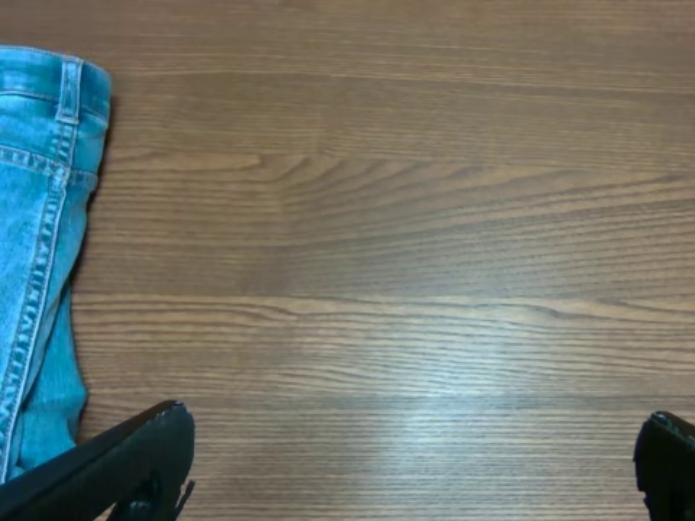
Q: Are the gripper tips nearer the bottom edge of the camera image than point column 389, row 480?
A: no
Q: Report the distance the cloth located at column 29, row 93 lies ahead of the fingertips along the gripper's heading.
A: 272 mm
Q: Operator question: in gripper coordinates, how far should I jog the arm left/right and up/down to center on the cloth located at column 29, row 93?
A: left: 272 mm, up: 35 mm
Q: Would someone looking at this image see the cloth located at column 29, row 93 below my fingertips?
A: no
